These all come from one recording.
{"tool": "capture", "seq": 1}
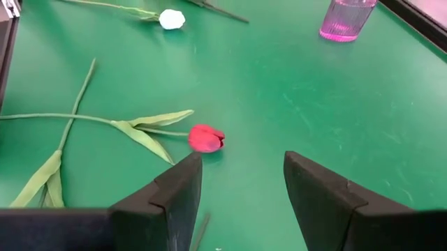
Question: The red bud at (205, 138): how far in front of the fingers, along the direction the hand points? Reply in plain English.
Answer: That'd be 15.7 centimetres.

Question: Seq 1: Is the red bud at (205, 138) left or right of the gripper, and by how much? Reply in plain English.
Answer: Just about 3.1 centimetres left.

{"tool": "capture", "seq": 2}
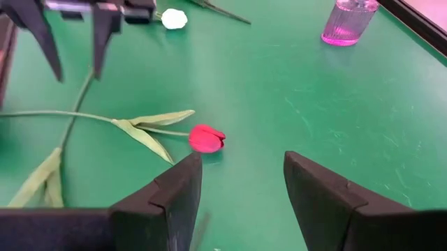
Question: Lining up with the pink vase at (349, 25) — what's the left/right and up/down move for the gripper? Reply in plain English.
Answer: About 20.5 centimetres right and 7.8 centimetres up.

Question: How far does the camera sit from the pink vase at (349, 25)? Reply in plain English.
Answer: Roughly 38.3 centimetres.

